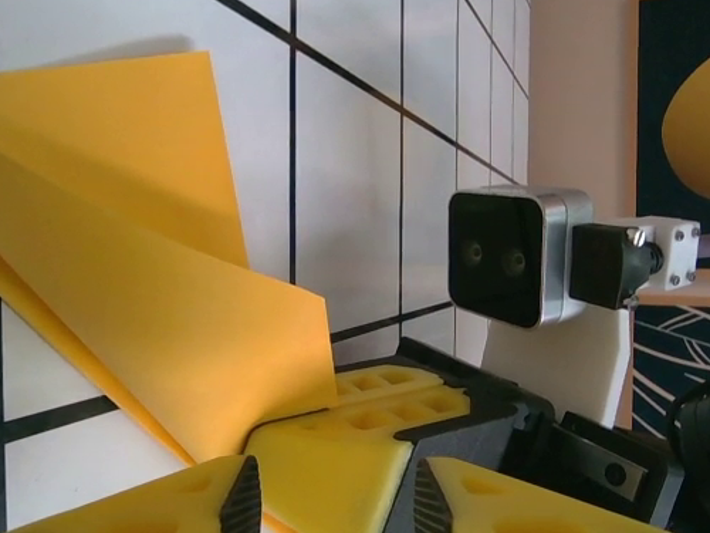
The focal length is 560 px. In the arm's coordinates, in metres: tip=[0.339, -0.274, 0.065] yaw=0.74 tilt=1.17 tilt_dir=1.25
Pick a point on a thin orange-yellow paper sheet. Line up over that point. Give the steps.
Thin orange-yellow paper sheet: pixel (78, 185)
Spot straight below the gripper: (104, 440)
Offset right in the picture ~ -0.008 m
Offset up in the picture ~ 0.052 m
Picture right, in the arm's axes = (cos(yaw), sin(yaw)) = (cos(0.74), sin(0.74)) = (0.738, 0.674)
Picture up, in the arm's axes = (-sin(yaw), cos(yaw)) = (-0.674, 0.738)
Move = offset right * picture right + offset up * picture up = -0.008 * (0.738, 0.674) + 0.052 * (-0.674, 0.738) = (-0.041, 0.033) m
Target = tip + move = (0.339, -0.274) + (-0.041, 0.033) = (0.298, -0.241) m
Length of the move = sqrt((-0.041)**2 + 0.033**2) = 0.053 m
Already lined up (within 0.02 m)? 0.053 >= 0.02, so no
